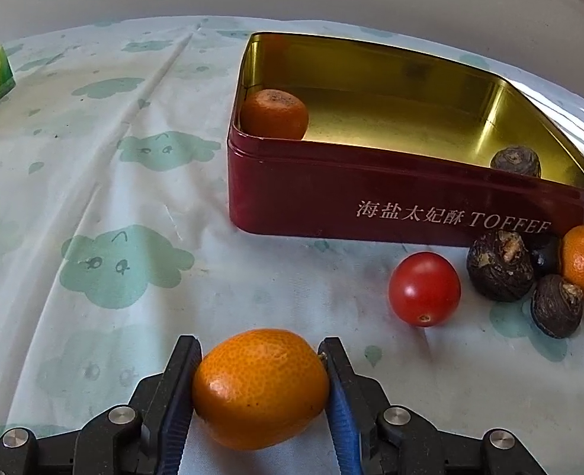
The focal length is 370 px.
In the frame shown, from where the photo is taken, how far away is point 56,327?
0.411 ft

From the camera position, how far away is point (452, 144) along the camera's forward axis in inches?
10.37

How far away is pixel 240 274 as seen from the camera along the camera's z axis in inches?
6.14

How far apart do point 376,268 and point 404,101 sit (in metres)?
0.207

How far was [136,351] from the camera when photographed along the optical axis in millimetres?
125

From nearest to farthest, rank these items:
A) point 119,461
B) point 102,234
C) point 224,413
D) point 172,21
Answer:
point 119,461 → point 224,413 → point 102,234 → point 172,21

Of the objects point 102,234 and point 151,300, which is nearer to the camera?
point 151,300

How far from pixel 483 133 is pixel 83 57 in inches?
17.38

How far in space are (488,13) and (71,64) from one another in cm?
71.1

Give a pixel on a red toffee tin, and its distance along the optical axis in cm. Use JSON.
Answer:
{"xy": [404, 194], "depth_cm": 15.8}

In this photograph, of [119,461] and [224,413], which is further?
[224,413]

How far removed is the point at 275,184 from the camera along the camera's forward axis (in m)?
0.156

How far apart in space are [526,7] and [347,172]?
0.725m

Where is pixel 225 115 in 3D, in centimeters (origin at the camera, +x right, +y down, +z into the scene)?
(-4.7, -9.0, 25.3)

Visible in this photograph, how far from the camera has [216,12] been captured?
56.4cm

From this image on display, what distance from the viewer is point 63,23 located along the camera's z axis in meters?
0.540

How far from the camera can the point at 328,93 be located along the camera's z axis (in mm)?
295

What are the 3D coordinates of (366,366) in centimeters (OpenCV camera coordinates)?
(2.9, 4.9, 13.2)

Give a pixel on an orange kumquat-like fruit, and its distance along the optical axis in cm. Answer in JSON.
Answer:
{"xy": [260, 388], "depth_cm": 8.8}
